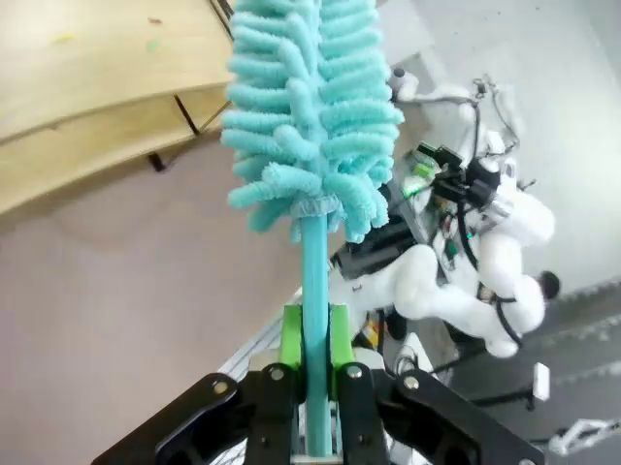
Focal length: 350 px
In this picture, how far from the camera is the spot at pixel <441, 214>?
about 240.0 centimeters
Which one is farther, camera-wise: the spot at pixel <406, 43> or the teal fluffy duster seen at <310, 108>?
the spot at pixel <406, 43>
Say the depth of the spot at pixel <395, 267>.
about 105.6 centimeters
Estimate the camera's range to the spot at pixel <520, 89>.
about 264.6 centimeters
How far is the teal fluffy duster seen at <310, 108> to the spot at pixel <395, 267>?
about 98.7 centimeters
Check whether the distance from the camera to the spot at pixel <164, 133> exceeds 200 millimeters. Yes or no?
yes
